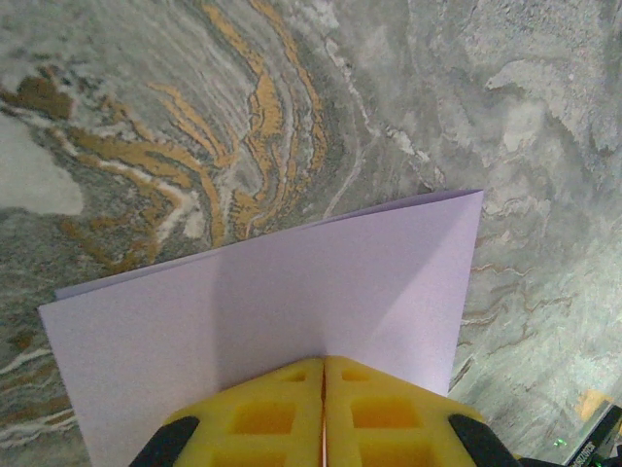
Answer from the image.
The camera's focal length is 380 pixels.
Query: Can you tell how far the spot at pixel (289, 112) is from the camera?
Result: Roughly 0.068 meters.
Query: How far does the spot at pixel (144, 397) lie from the point of view of this shot?
Result: Roughly 0.066 meters.
Query: What depth would a depth sensor at the camera report for the spot at pixel (587, 401)?
Result: Roughly 0.307 meters.
Query: Depth order question: does the spot at pixel (193, 69) come after the spot at pixel (309, 233) going away from the camera? Answer yes or no.
Result: No.
Query: Quick one: depth of the spot at pixel (115, 370)?
Result: Roughly 0.062 meters.
Query: What is the depth value of the spot at pixel (303, 240)?
Result: Roughly 0.077 meters.
